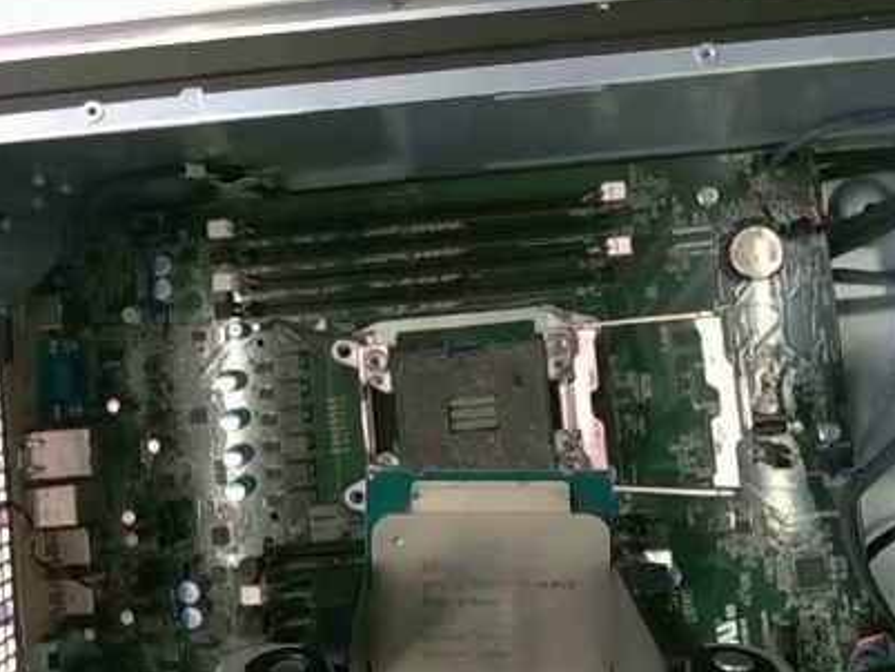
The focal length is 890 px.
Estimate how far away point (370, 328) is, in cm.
34.0
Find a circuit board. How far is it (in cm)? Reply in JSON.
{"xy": [210, 341], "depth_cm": 34.1}
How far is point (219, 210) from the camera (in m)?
0.337
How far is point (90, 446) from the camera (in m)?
0.313
